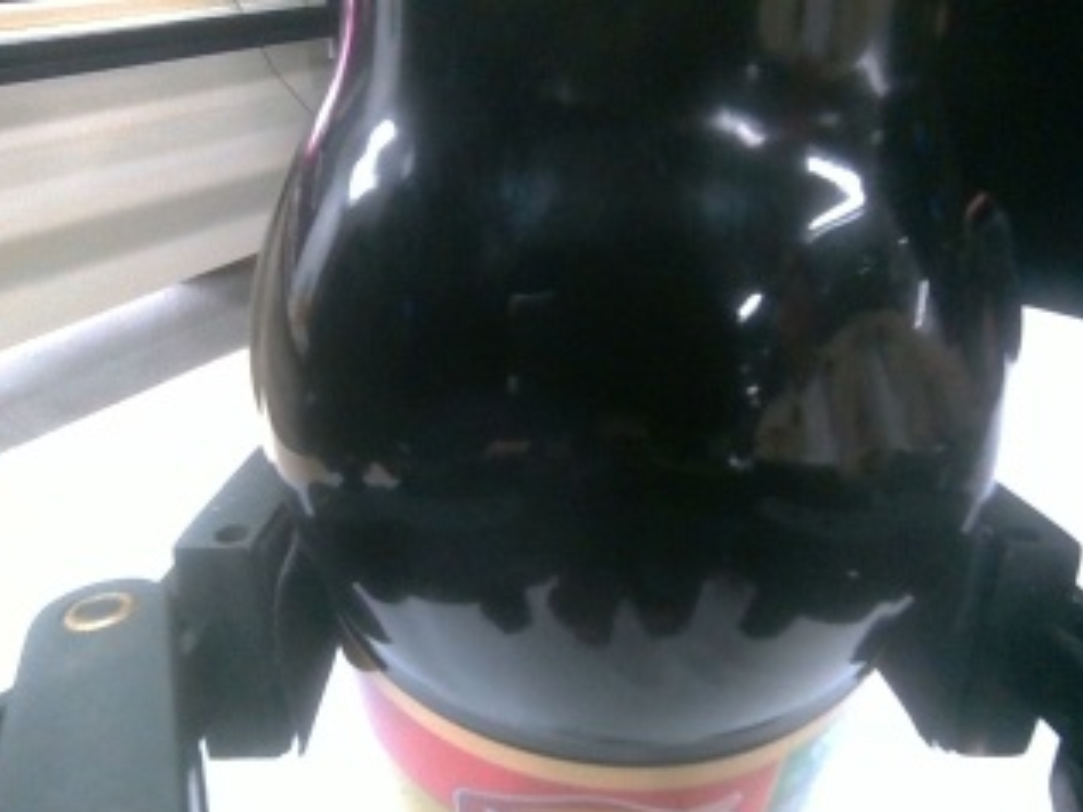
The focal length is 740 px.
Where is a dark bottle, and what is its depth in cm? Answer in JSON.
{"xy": [642, 320], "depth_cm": 4.8}
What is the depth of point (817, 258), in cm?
4.9
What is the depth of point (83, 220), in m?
1.292
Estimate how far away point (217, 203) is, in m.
1.487
